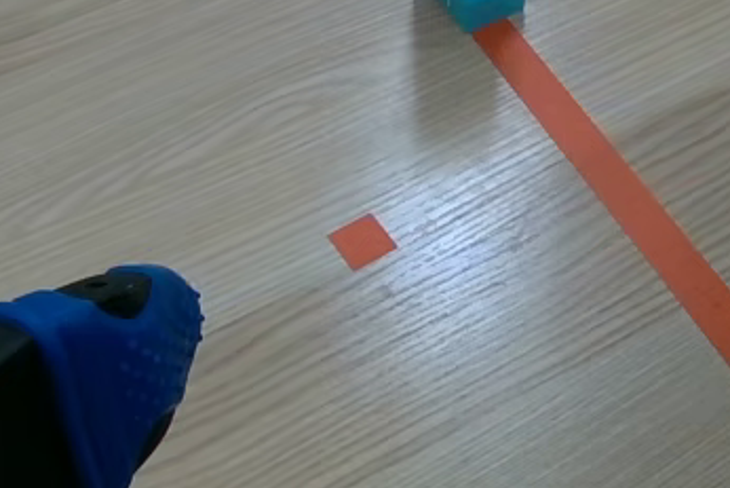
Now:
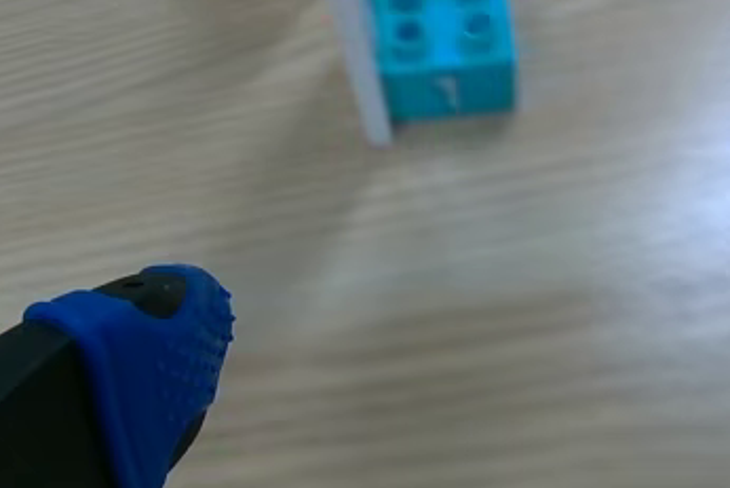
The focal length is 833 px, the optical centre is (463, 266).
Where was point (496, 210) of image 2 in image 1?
hidden
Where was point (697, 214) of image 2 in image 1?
hidden
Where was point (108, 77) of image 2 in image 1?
out of view
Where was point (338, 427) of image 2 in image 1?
out of view
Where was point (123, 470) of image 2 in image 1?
on the gripper
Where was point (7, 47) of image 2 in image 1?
out of view
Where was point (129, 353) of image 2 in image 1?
on the gripper
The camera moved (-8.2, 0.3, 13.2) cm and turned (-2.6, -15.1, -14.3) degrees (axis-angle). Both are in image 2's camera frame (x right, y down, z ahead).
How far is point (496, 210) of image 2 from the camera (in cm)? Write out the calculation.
In image 1: hidden, so can't triangulate
Depth ≈ 19.9 cm
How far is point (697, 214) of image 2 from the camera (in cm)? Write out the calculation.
In image 1: hidden, so can't triangulate
Depth ≈ 19.2 cm
